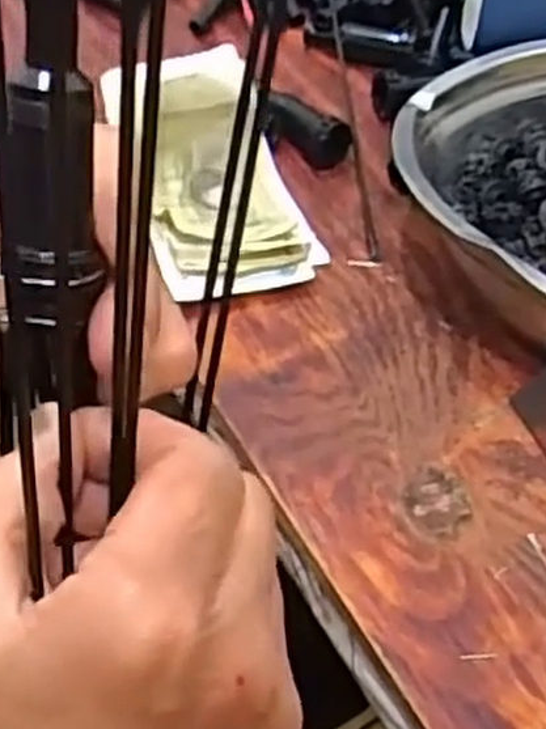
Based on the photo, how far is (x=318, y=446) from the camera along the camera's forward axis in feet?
1.381

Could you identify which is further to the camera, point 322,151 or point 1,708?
point 322,151

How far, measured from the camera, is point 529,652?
1.192 ft

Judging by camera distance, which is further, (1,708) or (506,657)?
(506,657)

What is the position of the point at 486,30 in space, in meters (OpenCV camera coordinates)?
(0.109, -0.168, 0.520)

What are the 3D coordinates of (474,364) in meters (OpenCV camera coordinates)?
(0.093, 0.000, 0.455)

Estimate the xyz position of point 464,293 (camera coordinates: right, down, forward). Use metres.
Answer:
(0.092, -0.034, 0.480)

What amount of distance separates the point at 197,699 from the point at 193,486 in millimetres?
44

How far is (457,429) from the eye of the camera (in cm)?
43.0

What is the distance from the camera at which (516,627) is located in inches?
14.55

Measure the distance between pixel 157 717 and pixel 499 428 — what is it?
0.280m

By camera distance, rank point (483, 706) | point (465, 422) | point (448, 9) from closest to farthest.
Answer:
point (483, 706)
point (465, 422)
point (448, 9)

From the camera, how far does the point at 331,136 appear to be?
526 millimetres

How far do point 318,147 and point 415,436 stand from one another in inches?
7.09

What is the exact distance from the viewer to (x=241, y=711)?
191mm

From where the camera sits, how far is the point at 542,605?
0.376 meters

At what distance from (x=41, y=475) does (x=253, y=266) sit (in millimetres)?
265

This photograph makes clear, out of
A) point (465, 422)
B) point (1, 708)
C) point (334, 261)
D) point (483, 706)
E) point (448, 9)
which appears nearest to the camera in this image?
point (1, 708)

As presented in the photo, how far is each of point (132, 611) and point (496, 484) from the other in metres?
0.261

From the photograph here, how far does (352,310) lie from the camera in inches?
18.59

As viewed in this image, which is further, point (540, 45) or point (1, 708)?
point (540, 45)

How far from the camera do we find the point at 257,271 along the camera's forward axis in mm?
472
